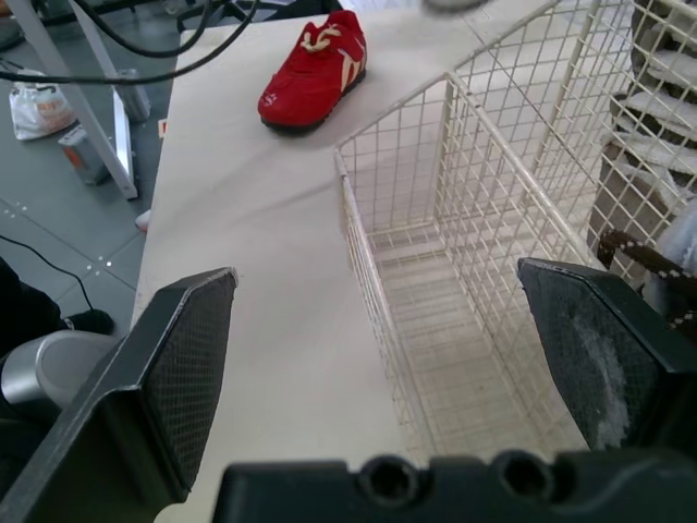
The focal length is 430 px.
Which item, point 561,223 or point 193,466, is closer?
point 193,466

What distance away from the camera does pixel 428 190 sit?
364mm

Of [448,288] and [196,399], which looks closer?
[196,399]

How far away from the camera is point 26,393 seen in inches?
10.89

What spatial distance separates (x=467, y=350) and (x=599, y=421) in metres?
0.205

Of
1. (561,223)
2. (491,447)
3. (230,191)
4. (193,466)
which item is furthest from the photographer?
(230,191)

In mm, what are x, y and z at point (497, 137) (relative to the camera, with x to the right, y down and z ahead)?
(70, -57, 196)

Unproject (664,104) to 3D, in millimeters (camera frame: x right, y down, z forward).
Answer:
(135, -66, 177)

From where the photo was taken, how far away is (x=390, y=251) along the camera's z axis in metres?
0.324

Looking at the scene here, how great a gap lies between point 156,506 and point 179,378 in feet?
0.067

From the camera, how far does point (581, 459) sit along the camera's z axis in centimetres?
4.8

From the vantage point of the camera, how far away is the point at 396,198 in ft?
1.178

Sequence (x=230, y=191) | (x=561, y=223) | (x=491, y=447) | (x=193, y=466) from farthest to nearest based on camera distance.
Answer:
(x=230, y=191) > (x=491, y=447) > (x=561, y=223) > (x=193, y=466)

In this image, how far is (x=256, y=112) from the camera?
447mm

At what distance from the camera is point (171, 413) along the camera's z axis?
6.5cm

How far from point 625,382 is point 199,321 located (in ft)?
0.234

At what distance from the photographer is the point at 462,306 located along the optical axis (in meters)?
0.291

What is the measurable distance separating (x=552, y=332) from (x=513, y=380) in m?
0.190

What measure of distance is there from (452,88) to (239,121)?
28.1cm

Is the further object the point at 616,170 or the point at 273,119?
the point at 273,119

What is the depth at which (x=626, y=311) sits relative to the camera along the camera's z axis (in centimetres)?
6.7

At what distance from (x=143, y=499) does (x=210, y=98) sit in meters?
0.471

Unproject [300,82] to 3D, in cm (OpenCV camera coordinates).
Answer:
(-4.5, -17.2, 40.7)
